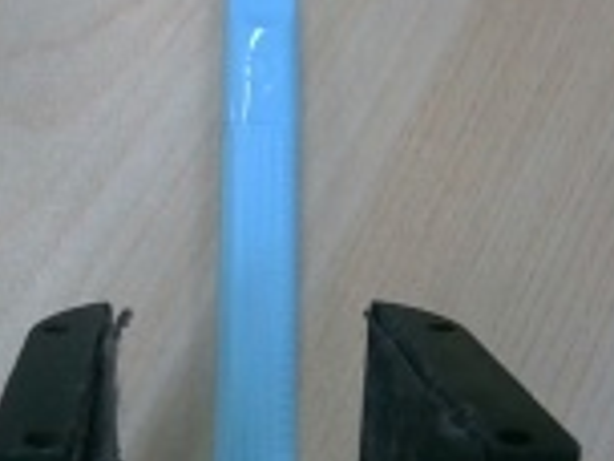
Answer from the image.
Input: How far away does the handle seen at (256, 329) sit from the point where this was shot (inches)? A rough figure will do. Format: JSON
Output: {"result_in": 5}
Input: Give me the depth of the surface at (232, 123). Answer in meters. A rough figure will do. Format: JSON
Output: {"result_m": 0.14}
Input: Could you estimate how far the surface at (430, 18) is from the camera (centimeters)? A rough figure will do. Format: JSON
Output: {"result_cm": 16}
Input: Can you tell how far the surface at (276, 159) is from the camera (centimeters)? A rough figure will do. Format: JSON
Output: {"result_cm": 14}
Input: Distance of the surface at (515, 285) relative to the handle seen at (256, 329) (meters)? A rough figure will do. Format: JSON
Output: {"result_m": 0.04}
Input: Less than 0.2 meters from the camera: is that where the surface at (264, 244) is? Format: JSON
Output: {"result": true}
